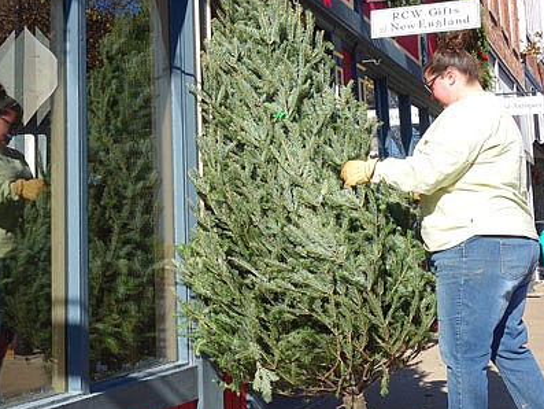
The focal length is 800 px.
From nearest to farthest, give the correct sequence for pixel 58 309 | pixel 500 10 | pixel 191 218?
pixel 58 309 < pixel 191 218 < pixel 500 10

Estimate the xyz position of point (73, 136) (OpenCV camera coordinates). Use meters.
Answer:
(-0.89, -0.30, 3.56)

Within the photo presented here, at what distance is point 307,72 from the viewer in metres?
4.20

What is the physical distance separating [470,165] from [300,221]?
84 centimetres

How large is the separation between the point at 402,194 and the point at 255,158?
76cm

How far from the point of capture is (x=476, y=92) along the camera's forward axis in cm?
393

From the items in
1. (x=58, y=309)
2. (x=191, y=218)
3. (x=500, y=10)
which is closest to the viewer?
(x=58, y=309)

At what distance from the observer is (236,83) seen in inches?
166

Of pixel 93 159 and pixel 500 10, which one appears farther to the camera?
pixel 500 10

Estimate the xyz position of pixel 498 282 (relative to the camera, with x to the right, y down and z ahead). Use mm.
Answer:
(1015, 347, 3655)

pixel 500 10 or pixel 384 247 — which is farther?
pixel 500 10

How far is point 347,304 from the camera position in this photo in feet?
12.0

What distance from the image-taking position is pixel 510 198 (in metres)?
3.79

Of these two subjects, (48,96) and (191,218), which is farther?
(191,218)

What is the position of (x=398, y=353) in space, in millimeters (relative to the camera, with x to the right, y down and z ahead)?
(603, 712, 3885)

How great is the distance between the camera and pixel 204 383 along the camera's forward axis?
4.27 m

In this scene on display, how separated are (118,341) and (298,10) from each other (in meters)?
2.02

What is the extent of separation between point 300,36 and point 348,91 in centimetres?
41

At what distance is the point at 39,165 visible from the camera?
355cm

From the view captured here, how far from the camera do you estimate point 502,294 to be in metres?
3.66

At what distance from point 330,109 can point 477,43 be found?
27.5ft

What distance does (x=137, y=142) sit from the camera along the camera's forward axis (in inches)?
167

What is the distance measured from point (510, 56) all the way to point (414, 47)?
8982 millimetres
